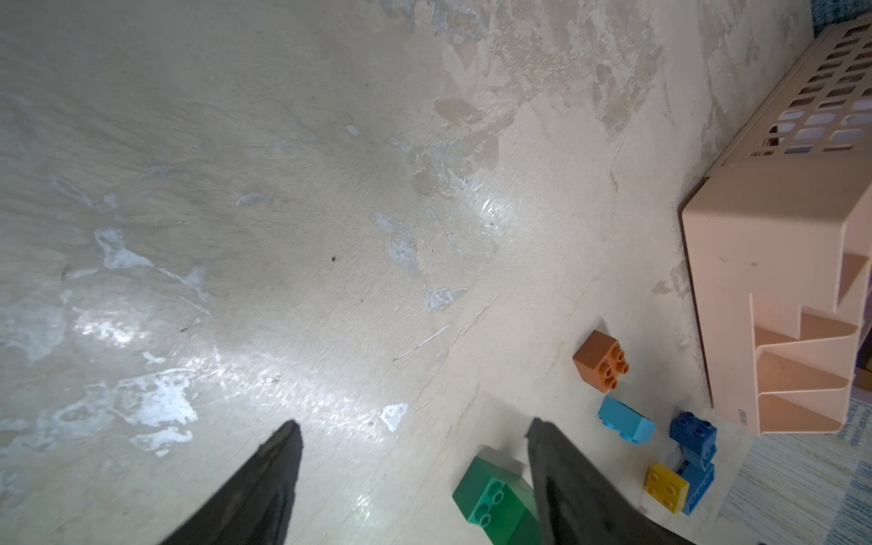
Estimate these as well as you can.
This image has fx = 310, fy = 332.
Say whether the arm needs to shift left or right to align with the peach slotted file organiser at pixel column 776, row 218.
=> right
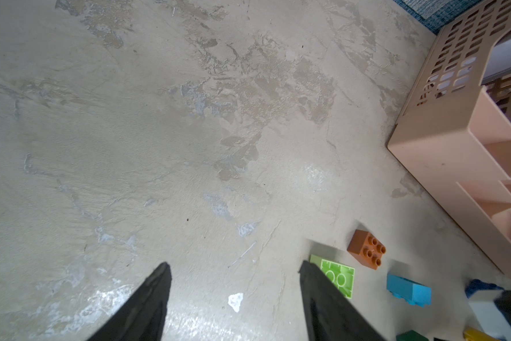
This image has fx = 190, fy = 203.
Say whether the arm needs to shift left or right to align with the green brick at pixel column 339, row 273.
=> right
